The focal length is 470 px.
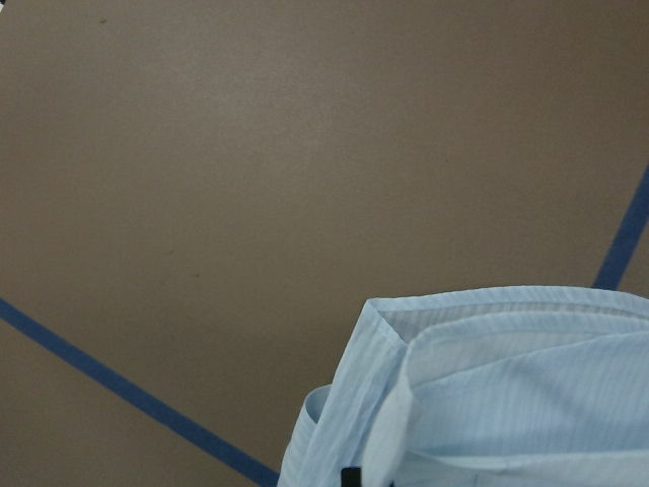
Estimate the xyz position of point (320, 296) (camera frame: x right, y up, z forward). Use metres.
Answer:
(-0.002, -0.027, 0.232)

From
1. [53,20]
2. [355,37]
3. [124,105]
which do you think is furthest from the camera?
[53,20]

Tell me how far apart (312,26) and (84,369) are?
22.3 centimetres

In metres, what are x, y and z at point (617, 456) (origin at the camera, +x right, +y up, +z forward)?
(0.119, -0.088, 0.191)

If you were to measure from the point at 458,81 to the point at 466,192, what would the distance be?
0.182ft

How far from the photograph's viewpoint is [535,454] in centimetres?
19.6

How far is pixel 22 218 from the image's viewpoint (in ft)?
0.895

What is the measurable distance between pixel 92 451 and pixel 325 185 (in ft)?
0.608

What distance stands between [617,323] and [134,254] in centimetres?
23.6

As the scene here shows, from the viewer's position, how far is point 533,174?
218mm

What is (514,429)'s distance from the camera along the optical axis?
19.8cm

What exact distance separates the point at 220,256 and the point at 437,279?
11.2 cm

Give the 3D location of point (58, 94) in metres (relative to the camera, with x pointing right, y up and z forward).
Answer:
(-0.161, 0.089, 0.282)

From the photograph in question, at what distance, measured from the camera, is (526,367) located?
200 mm

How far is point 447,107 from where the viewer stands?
0.231 meters

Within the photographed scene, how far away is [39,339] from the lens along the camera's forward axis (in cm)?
26.1

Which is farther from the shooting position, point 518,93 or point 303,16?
point 303,16

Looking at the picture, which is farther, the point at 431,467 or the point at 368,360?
the point at 368,360

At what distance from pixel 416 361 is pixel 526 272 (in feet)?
0.213

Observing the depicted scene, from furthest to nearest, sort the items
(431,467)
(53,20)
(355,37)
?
(53,20) → (355,37) → (431,467)

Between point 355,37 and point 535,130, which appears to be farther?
point 355,37

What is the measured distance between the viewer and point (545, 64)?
221 millimetres

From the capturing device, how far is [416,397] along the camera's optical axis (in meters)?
0.202
